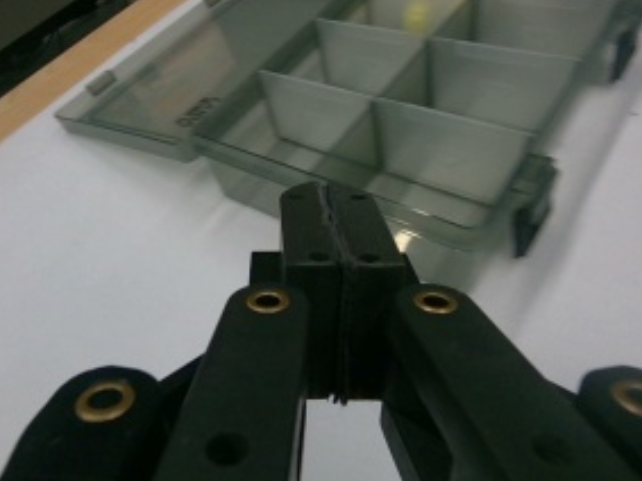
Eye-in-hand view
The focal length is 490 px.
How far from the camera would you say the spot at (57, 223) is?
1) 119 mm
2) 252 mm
2
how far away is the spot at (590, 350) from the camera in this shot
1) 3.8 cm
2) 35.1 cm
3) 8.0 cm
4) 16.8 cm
4
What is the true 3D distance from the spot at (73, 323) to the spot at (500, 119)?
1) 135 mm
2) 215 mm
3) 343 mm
2
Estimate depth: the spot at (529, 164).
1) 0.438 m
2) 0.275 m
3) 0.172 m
3
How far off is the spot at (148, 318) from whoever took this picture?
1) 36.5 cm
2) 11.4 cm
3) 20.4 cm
3
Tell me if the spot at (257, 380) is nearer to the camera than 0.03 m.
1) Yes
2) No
2
